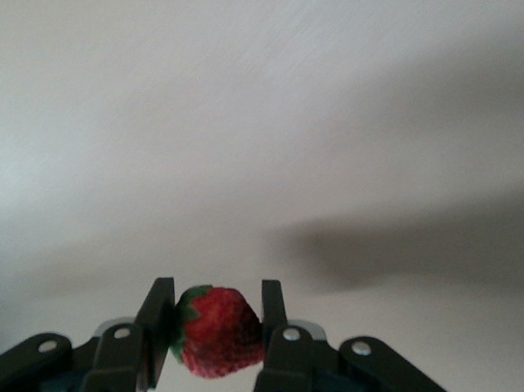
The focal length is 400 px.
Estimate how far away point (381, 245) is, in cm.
19.1
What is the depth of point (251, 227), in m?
0.219
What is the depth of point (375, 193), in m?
0.187
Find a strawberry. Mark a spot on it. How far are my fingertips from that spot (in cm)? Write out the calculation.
Where the fingertips would meet: at (219, 302), depth ≈ 16.4 cm
Strawberry: at (216, 338), depth ≈ 13.6 cm
Ahead = object depth − fingertip depth = 13.6 − 16.4 = -2.8 cm
Right of the fingertips ≈ 0.1 cm
Down from the fingertips ≈ 0.3 cm
Distance = √(ahead² + right² + down²) = √((-2.8)² + 0.1² + 0.3²) = 2.8 cm
